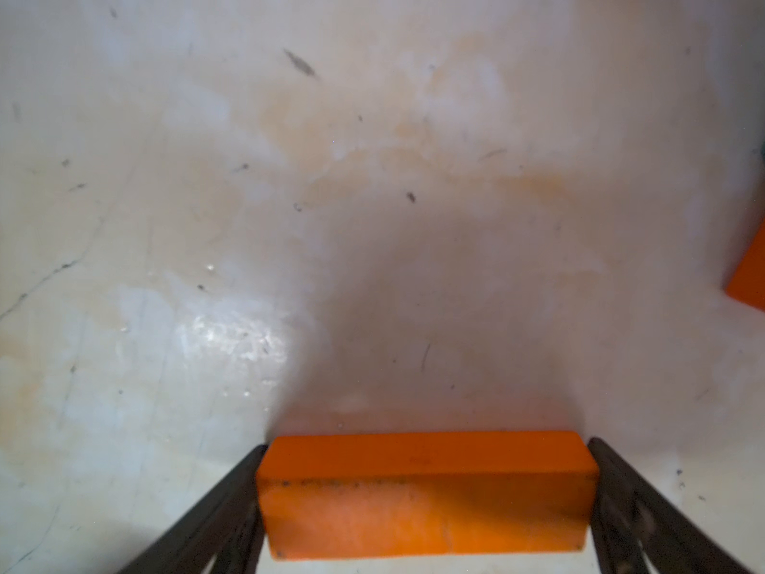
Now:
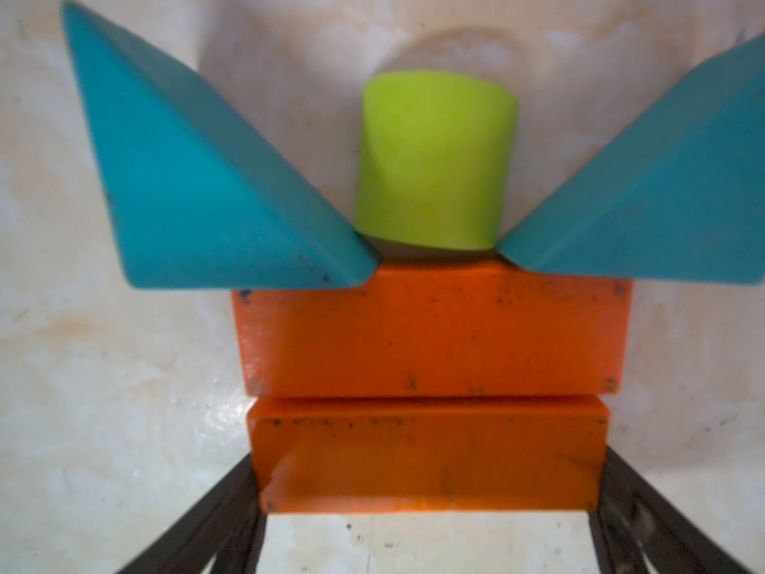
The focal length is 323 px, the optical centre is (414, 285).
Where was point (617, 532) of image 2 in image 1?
on the gripper
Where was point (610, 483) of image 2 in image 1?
on the gripper
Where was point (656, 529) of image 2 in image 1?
on the gripper
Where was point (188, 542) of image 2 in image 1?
on the gripper
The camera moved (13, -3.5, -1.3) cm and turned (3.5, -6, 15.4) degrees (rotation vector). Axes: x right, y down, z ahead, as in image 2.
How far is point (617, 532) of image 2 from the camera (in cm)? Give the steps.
Same point in image 1: it moves with the camera, so can't triangulate
Estimated depth: about 8.2 cm
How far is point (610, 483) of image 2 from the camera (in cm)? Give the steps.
Same point in image 1: it moves with the camera, so can't triangulate
Estimated depth: about 8.2 cm
